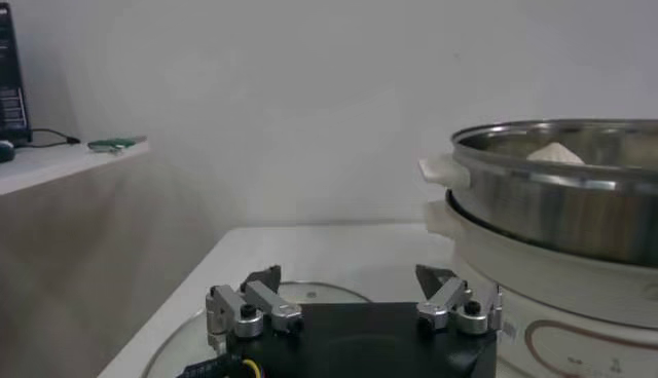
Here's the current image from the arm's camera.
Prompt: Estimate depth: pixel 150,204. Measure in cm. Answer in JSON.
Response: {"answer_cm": 75.7}

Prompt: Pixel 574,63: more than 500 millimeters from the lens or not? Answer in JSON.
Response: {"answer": true}

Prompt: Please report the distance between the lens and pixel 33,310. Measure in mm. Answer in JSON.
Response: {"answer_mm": 883}

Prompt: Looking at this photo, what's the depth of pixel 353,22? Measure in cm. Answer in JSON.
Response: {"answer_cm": 60.7}

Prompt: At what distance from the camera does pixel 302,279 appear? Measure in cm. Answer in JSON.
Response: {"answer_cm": 52.8}

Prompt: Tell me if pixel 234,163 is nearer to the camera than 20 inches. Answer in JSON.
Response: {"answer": false}

